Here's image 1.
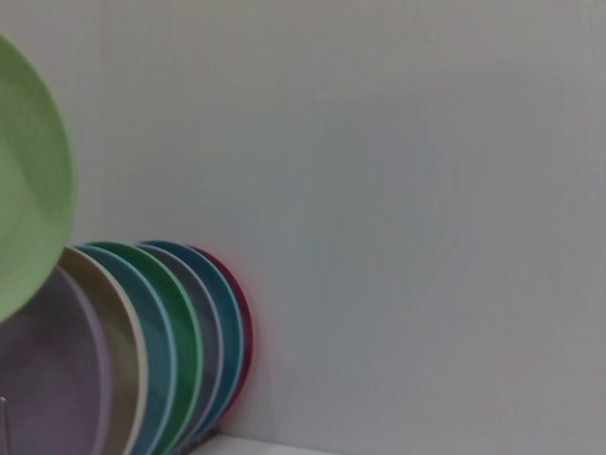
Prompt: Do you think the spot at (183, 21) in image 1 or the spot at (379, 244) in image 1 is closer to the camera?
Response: the spot at (379, 244) in image 1

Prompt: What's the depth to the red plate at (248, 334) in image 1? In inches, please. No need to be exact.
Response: approx. 22 inches

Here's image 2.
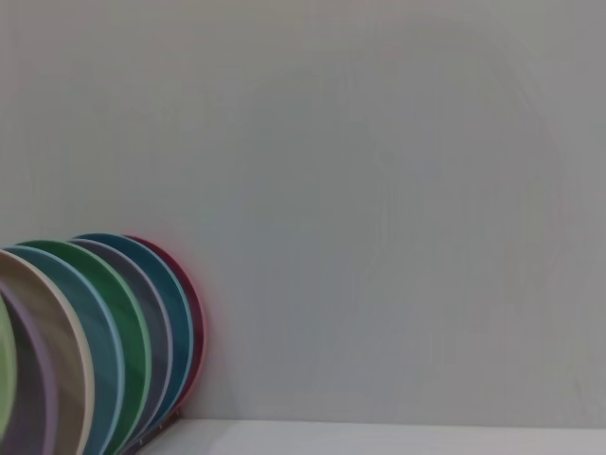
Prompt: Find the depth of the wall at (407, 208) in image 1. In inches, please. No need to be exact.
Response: approx. 20 inches

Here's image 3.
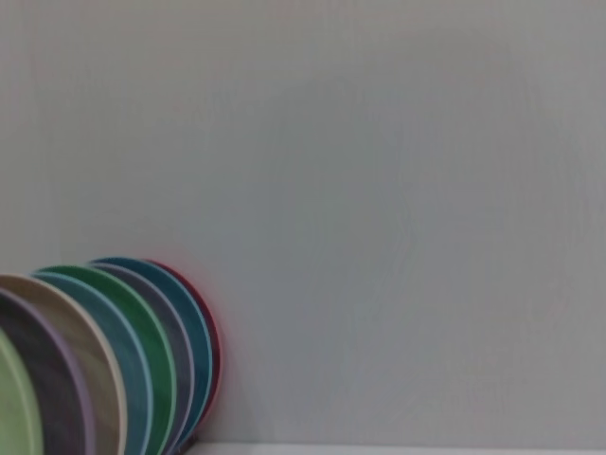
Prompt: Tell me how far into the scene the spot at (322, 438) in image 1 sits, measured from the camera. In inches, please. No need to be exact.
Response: approx. 21 inches

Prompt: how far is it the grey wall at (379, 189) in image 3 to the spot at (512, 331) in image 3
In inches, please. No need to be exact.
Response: approx. 6 inches

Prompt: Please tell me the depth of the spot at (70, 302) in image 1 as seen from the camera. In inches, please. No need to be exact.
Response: approx. 15 inches

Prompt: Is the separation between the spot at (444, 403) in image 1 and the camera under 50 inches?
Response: yep

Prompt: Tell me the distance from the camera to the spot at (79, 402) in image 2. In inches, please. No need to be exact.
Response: approx. 15 inches

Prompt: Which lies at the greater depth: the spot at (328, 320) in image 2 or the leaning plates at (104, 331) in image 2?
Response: the spot at (328, 320) in image 2

